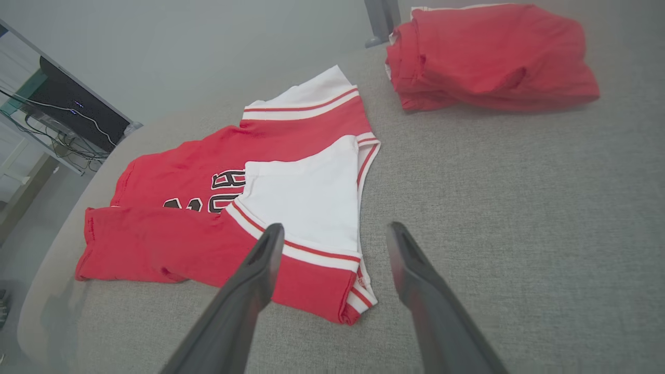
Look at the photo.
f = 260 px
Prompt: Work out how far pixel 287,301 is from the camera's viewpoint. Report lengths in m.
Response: 0.198

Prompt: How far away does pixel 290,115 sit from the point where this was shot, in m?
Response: 0.306

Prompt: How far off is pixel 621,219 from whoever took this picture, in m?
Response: 0.150

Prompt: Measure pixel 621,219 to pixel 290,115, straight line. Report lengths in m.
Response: 0.295

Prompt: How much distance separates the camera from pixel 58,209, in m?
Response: 1.376

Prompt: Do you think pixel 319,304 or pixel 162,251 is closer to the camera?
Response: pixel 319,304

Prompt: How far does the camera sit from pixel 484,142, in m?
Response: 0.208

